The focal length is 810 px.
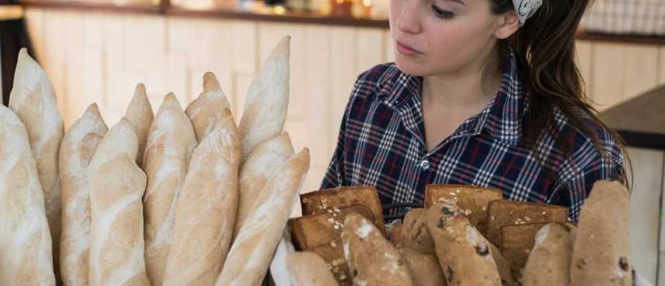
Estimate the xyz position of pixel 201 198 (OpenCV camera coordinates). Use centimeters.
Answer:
(-13, 5, 80)

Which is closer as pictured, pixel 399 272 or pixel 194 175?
pixel 399 272

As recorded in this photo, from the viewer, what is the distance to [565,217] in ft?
2.76

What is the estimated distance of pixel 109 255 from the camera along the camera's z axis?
0.78 metres

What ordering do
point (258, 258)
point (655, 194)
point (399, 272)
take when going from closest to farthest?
1. point (399, 272)
2. point (258, 258)
3. point (655, 194)

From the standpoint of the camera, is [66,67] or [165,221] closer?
[165,221]

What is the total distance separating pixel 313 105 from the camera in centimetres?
376

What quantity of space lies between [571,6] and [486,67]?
0.18m

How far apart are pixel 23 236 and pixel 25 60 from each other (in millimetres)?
222

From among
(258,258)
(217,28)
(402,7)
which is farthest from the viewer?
(217,28)

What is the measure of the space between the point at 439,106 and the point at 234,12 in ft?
8.22

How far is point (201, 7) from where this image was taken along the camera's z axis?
3924mm

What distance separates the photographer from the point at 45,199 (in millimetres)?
883

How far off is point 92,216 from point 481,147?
763mm

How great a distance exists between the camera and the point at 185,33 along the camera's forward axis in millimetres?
3949

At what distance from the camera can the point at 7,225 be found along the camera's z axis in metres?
0.80

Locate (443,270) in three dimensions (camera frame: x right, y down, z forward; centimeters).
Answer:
(9, 11, 67)

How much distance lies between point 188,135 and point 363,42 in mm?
2768

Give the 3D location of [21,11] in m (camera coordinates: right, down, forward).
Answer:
(-1.62, -0.68, 4.22)

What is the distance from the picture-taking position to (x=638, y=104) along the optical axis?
7.46 ft

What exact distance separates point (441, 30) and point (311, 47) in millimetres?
2482

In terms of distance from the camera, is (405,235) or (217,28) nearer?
(405,235)

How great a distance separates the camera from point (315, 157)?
150 inches
